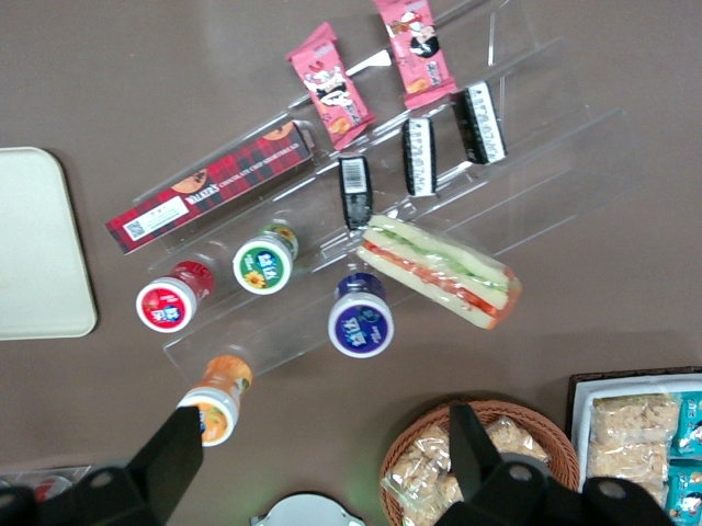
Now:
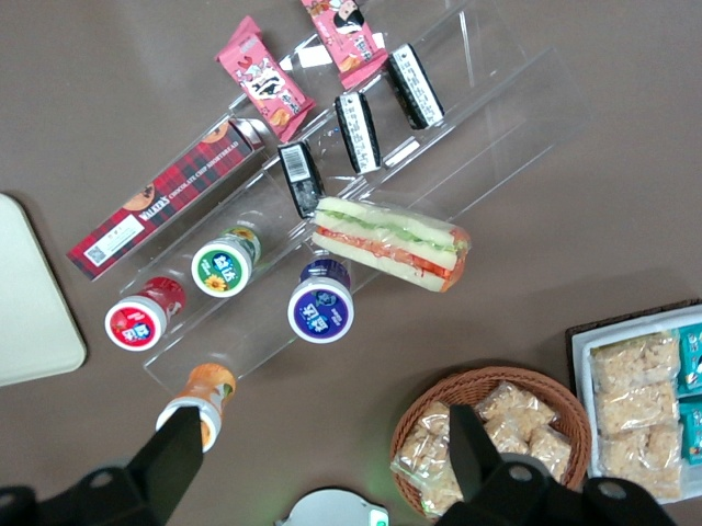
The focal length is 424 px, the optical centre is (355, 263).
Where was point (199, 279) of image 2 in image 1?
[239, 273]
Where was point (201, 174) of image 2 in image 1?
[255, 169]
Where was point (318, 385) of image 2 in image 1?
[321, 390]
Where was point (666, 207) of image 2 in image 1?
[688, 274]
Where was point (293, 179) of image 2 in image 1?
[348, 190]
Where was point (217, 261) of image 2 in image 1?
[261, 258]
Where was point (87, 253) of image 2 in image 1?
[126, 226]
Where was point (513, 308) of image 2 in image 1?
[525, 346]
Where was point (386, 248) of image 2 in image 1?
[436, 275]
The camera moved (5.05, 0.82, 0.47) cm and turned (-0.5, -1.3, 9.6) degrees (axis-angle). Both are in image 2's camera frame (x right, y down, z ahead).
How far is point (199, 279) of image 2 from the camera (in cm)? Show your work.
In image 1: (239, 273)
Lens distortion: small
Corrected for the turn = (239, 273) rotated by (0.5, 1.3, -9.6) degrees = (252, 288)
Parallax in x = 252 - 199 = 53 px
Pixels from centre = 252 - 355 = -103 px
Depth = (focal length · move right - pixels from centre · move ahead) / parallax = (424 · 5.05 - (-103) · 0.47) / 53 = (2141.2 - (-48.41)) / 53 = 2189.61 / 53 = 41.3 cm
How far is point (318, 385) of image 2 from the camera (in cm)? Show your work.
In image 1: (321, 390)
Lens distortion: small
Corrected for the turn = (321, 390) rotated by (0.5, 1.3, -9.6) degrees = (352, 389)
Parallax in x = 352 - 318 = 34 px
Pixels from centre = 352 - 355 = -3 px
Depth = (focal length · move right - pixels from centre · move ahead) / parallax = (424 · 5.05 - (-3) · 0.47) / 34 = (2141.2 - (-1.41)) / 34 = 2142.61 / 34 = 63.0 cm
